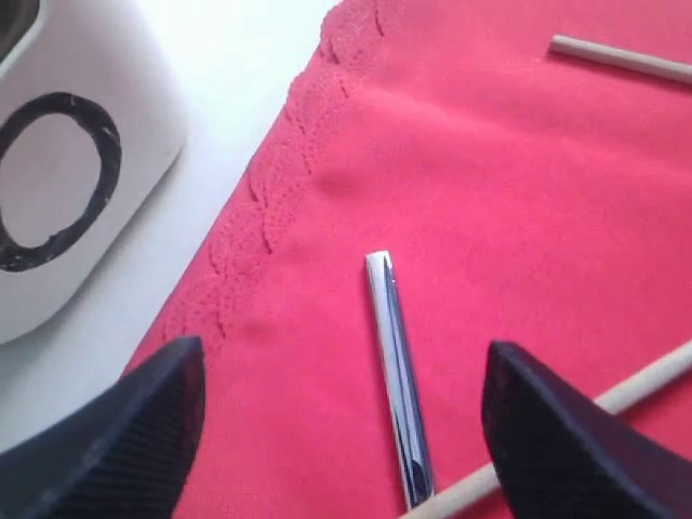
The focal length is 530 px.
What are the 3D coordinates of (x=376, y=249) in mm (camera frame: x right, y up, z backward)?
(13, -5, -204)

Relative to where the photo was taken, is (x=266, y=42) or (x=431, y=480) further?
(x=266, y=42)

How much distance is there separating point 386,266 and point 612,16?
14.8cm

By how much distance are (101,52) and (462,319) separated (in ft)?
0.502

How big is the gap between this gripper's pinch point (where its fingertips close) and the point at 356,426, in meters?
0.067

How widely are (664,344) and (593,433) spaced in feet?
0.369

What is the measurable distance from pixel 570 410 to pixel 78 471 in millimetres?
73

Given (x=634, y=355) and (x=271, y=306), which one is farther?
(x=271, y=306)

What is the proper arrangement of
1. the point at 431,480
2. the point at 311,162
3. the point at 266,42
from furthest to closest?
the point at 266,42
the point at 311,162
the point at 431,480

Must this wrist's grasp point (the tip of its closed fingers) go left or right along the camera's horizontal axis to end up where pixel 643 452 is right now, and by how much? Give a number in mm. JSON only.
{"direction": "right", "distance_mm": 40}

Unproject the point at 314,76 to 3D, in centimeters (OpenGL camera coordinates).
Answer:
(-1.3, 7.0, -23.6)

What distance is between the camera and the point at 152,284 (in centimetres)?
22.0

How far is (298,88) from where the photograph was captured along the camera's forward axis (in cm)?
23.4

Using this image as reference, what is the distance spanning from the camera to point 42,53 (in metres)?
0.162

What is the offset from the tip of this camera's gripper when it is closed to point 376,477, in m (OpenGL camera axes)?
(0.009, -0.046, -0.052)

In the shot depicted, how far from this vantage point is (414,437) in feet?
0.566

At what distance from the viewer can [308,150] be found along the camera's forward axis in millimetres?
223

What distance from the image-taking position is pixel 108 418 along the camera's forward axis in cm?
8.1

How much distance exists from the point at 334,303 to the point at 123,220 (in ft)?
0.320

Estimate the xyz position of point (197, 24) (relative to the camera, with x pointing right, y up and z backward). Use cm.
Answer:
(-7.7, 11.0, -28.1)

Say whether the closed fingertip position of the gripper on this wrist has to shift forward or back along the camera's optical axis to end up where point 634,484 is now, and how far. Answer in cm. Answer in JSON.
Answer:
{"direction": "back", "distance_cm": 5.3}

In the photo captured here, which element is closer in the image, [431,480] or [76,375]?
[431,480]

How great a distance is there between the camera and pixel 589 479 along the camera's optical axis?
2.91 inches

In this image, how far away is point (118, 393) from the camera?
0.293 feet

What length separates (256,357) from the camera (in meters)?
0.194

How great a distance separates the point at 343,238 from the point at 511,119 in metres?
0.084

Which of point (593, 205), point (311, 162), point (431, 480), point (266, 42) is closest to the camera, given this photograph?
point (431, 480)
